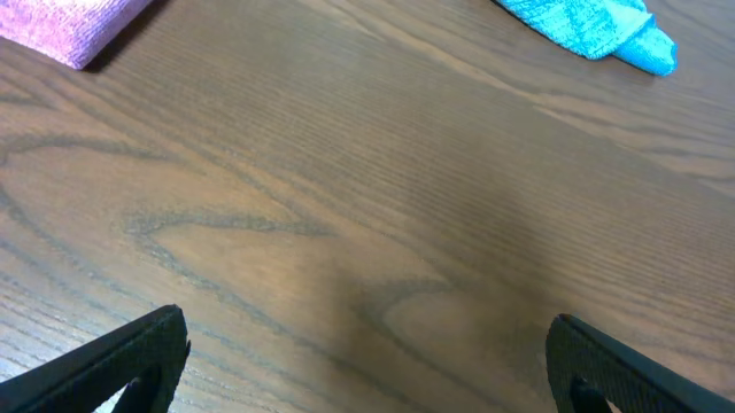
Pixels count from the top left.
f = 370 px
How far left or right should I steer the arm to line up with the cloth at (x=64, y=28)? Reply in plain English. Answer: Taken left-right from the claw, the cloth at (x=64, y=28) is located 7.5 inches left.
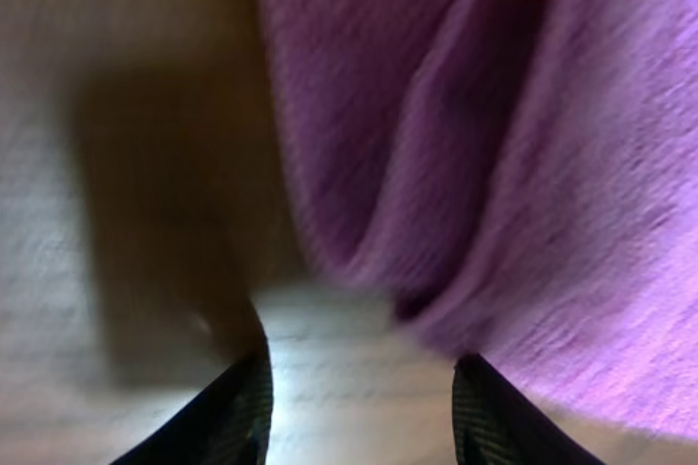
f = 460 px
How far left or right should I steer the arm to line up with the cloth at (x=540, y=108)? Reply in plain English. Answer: Taken left-right from the claw, the cloth at (x=540, y=108) is located 1.4 inches right.
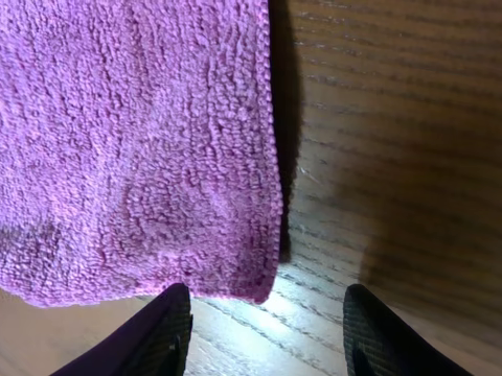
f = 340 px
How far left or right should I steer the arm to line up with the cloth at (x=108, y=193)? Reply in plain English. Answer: Taken left-right from the claw, the cloth at (x=108, y=193) is located 2.1 inches left.
